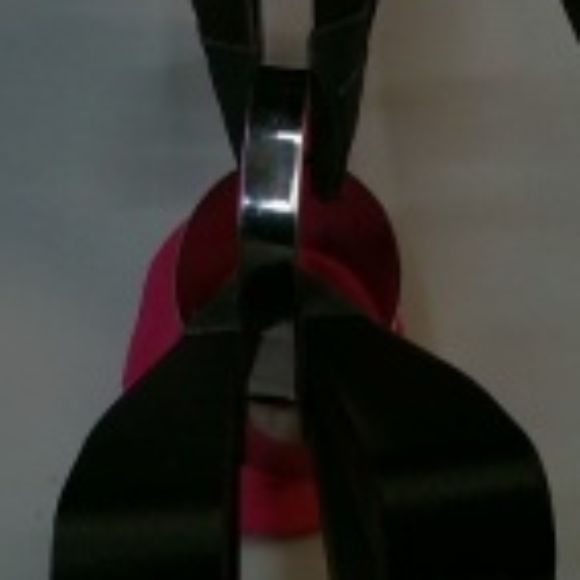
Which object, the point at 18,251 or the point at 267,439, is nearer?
the point at 267,439

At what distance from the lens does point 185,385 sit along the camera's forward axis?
98 millimetres

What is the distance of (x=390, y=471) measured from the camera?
0.254 feet

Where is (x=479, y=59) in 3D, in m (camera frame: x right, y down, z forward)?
(0.068, -0.062, 0.226)

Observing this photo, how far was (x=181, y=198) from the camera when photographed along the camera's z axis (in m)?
0.201

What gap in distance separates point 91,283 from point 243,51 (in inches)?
2.85

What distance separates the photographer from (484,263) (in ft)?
0.642

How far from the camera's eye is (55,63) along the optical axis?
22.1cm

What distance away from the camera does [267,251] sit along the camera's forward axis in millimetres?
110

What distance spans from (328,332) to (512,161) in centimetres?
12.3

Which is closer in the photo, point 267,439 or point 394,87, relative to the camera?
point 267,439

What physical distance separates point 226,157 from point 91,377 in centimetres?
6.8

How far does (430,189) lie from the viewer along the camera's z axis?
205mm

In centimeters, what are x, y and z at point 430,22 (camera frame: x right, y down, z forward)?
(5.2, -7.4, 23.2)

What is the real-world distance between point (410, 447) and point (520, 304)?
0.402 ft

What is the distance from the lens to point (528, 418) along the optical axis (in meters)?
0.179

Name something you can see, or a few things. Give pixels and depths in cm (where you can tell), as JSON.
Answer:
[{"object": "dough", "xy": [157, 324]}, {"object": "cutter", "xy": [275, 181], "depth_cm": 10.8}]

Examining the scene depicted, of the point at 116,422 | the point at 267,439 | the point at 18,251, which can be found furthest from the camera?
the point at 18,251
